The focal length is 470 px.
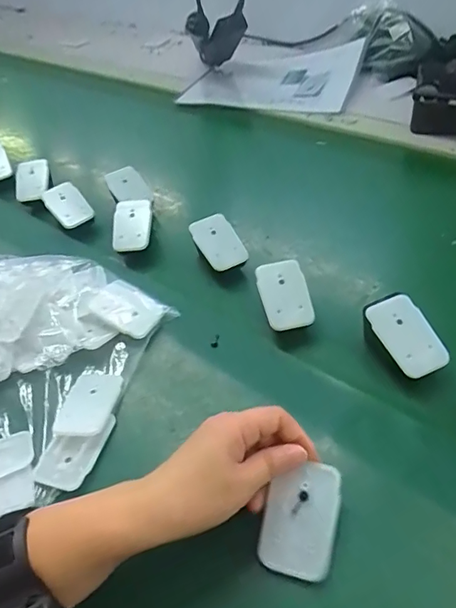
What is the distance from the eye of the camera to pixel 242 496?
282mm

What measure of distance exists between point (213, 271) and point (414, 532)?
0.30 m

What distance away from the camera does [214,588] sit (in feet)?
1.00

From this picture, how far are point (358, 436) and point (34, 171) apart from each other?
20.09 inches

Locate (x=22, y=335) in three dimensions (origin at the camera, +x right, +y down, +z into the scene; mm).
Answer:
(-189, 29, 435)

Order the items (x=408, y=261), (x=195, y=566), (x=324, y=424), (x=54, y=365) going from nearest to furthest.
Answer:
(x=195, y=566) < (x=324, y=424) < (x=54, y=365) < (x=408, y=261)

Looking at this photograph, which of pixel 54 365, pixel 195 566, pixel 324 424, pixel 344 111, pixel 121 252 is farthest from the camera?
pixel 344 111

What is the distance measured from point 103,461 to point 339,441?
18.3 cm

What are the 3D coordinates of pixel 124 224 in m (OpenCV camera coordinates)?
(-0.117, -0.090, 0.535)

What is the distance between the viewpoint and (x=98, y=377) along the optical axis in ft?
1.39

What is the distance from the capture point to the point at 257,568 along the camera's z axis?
1.014ft

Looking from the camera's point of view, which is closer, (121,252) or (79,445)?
(79,445)

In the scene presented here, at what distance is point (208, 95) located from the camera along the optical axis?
0.84 meters

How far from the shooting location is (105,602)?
0.29m

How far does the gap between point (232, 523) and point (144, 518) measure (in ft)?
0.25

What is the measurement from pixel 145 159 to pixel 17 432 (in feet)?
2.17

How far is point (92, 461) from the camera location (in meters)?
0.37

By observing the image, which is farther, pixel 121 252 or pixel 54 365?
pixel 121 252

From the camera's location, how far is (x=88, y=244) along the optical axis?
0.59 m

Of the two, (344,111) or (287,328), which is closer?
(287,328)

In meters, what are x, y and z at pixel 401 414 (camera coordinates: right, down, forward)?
(0.137, 0.087, 0.373)

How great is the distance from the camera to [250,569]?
1.012ft

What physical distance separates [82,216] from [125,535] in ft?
1.30
